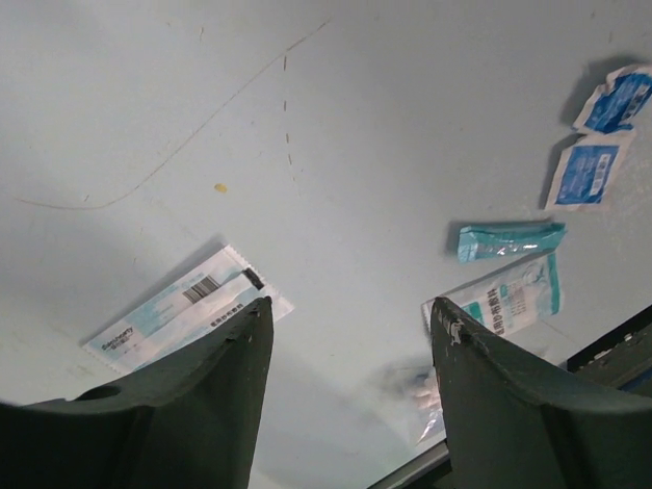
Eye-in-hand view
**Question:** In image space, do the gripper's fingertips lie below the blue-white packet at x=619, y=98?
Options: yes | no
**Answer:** yes

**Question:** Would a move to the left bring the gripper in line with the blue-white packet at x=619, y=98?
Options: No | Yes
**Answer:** No

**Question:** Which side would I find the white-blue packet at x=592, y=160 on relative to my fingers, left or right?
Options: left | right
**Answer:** right

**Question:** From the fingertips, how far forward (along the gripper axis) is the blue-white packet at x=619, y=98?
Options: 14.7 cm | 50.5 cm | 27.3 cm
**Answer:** 14.7 cm

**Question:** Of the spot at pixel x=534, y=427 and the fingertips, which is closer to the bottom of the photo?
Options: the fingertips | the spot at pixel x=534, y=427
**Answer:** the spot at pixel x=534, y=427

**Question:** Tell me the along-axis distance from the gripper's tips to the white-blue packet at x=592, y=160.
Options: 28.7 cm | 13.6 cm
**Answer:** 13.6 cm

